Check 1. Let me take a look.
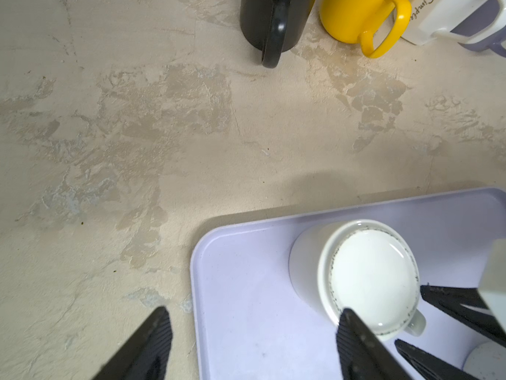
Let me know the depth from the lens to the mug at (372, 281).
That's 183 mm.

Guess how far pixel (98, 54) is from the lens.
274 mm, roughly.

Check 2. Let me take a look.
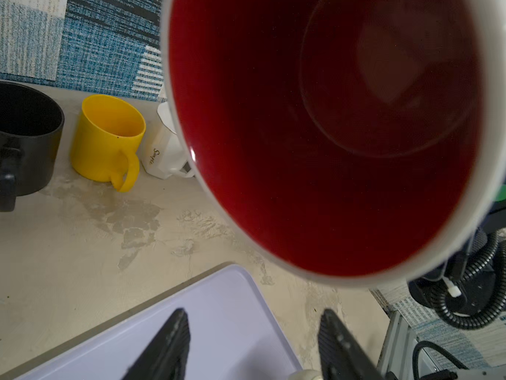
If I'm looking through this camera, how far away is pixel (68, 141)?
392 mm.

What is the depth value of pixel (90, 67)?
Maybe 479 mm.

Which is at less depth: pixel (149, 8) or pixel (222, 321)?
The closer one is pixel (222, 321).

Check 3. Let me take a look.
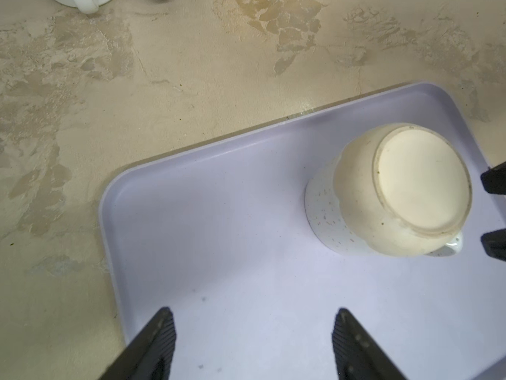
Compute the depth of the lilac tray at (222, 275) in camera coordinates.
I'd say 216 mm.

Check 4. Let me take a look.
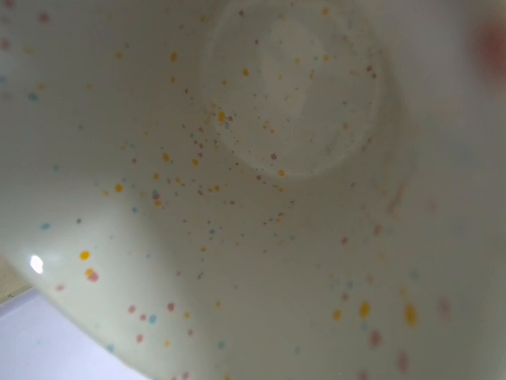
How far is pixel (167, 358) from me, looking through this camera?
The depth is 65 mm.

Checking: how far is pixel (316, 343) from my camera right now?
Its depth is about 62 mm.

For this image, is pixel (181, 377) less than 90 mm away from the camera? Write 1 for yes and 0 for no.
1

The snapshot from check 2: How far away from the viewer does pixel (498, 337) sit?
That's 571 mm.

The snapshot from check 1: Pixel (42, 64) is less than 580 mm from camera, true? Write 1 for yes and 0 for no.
1

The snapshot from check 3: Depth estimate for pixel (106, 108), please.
Around 238 mm.

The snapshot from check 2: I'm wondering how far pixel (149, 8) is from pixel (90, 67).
Roughly 155 mm in a straight line.

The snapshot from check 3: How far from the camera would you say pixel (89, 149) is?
Roughly 228 mm.

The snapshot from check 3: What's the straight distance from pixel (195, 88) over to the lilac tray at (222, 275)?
About 173 mm apart.

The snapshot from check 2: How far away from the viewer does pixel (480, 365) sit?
Its depth is about 600 mm.

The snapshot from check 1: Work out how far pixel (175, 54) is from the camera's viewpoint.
That's 285 mm.

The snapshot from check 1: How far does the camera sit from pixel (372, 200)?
Its depth is about 283 mm.

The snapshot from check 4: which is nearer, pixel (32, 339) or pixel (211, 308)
The nearer one is pixel (211, 308).

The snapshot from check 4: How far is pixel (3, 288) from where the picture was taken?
Roughly 250 mm from the viewpoint.

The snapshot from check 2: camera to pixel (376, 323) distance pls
It's 591 mm away.

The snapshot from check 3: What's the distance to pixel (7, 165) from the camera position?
I'd say 216 mm.

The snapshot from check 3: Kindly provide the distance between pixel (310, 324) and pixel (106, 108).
I'd say 263 mm.

